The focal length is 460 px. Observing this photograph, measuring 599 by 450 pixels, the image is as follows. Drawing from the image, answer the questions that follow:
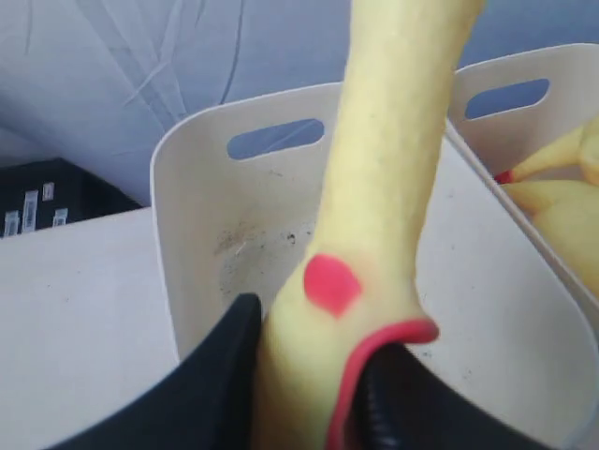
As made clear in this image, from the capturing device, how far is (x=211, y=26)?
0.456 meters

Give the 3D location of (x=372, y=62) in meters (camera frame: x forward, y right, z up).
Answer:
(0.089, 0.014, 0.027)

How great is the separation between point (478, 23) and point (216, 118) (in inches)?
15.33

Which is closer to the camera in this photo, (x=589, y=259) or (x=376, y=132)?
(x=376, y=132)

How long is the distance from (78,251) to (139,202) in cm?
30.4

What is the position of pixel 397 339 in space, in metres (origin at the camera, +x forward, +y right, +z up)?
(0.086, 0.018, -0.025)

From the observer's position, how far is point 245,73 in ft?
1.665

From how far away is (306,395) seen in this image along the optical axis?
0.270ft

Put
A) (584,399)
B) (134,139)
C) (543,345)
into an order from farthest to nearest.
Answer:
1. (134,139)
2. (543,345)
3. (584,399)

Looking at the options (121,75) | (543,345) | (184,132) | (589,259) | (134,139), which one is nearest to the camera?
(543,345)

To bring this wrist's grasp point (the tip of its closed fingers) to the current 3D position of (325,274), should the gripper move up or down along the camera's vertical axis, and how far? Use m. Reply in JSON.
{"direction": "up", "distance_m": 0.019}

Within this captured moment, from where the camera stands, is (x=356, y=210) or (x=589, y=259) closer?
(x=356, y=210)

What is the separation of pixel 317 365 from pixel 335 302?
11 millimetres

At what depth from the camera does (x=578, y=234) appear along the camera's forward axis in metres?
0.265

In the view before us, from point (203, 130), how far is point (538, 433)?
25.1cm

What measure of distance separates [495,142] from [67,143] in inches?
19.37

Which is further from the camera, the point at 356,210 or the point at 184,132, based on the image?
the point at 184,132

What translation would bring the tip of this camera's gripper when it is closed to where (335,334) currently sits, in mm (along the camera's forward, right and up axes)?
(-37, 5, 9)

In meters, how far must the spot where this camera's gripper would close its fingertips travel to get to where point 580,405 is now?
0.141

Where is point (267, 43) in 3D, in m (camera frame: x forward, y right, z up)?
(0.485, -0.032, 0.168)

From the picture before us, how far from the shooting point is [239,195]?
1.209 ft

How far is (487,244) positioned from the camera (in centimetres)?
26.1

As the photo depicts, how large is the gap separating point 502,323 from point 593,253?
62 millimetres

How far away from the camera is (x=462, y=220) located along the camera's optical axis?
0.910 feet

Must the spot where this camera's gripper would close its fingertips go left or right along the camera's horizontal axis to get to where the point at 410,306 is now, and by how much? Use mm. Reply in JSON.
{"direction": "right", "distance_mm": 19}

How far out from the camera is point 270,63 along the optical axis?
1.654ft

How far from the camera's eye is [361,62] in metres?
0.091
